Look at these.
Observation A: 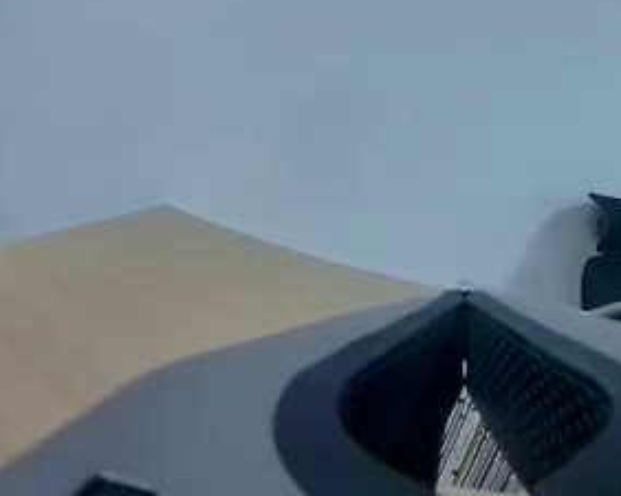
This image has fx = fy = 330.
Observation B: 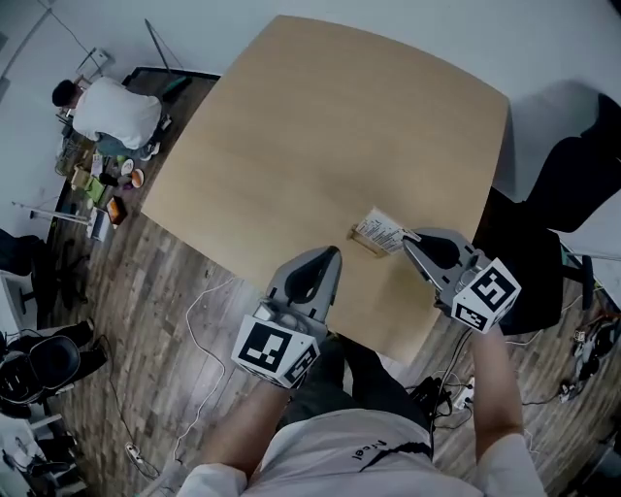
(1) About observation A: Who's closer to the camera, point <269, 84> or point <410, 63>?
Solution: Point <410, 63>.
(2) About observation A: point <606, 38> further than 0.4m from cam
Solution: Yep.
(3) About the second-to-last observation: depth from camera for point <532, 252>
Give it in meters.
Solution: 0.825m.
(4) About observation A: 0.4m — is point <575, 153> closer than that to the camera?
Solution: Nope.
